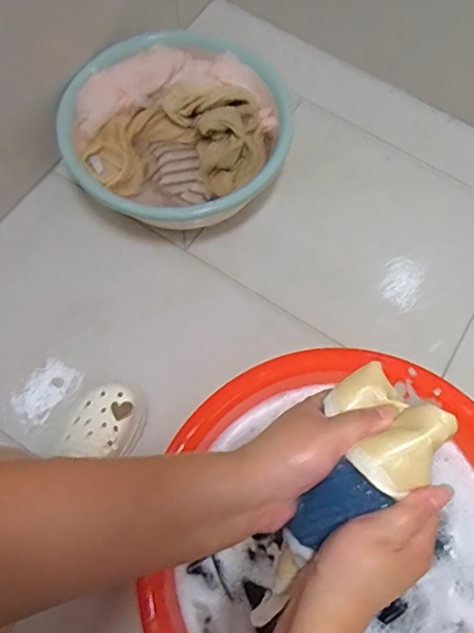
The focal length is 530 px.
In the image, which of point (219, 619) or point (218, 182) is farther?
point (218, 182)

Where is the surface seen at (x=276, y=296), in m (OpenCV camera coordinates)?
(0.073, -0.038, 0.969)

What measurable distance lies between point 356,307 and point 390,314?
0.06m

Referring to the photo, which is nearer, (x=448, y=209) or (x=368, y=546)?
(x=368, y=546)

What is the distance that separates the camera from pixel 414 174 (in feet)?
3.25

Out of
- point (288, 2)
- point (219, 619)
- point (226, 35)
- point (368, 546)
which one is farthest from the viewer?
point (288, 2)

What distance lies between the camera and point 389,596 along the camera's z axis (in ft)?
1.05

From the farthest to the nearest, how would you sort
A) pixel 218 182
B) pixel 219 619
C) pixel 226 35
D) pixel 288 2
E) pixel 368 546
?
1. pixel 288 2
2. pixel 226 35
3. pixel 218 182
4. pixel 219 619
5. pixel 368 546

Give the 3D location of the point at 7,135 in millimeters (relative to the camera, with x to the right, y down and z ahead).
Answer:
(-418, -329, 976)

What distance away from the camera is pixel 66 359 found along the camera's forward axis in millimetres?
972

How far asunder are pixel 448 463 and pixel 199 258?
1.789 ft

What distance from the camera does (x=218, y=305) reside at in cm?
98.2

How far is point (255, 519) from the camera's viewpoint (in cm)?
33.5

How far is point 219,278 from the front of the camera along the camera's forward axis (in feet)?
3.21

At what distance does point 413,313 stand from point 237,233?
349 mm

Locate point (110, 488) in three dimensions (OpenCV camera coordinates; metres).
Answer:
(-0.071, 0.096, 0.299)

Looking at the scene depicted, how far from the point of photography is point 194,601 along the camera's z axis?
631 millimetres

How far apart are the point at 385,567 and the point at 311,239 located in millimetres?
715

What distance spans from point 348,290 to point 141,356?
399 mm

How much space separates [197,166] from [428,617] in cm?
73.0

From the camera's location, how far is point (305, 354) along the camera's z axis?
2.218ft

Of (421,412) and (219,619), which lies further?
(219,619)

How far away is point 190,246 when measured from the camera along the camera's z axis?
0.97 m
